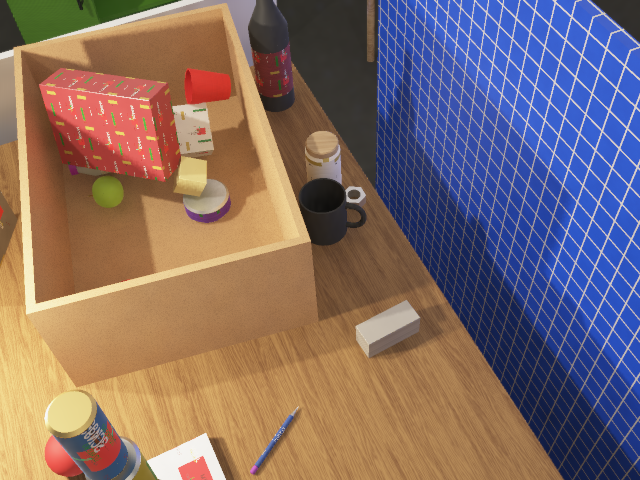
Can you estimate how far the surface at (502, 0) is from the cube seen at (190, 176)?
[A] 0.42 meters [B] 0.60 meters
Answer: [B] 0.60 meters
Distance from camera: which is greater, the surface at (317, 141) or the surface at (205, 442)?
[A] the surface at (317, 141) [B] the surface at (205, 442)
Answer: [A] the surface at (317, 141)
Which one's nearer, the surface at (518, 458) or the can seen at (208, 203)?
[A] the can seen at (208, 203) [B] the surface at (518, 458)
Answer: [B] the surface at (518, 458)
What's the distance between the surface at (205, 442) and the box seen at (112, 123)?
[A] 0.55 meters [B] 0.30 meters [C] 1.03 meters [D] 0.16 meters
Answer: [A] 0.55 meters
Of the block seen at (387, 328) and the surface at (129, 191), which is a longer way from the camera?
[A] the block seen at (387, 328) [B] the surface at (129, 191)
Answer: [B] the surface at (129, 191)
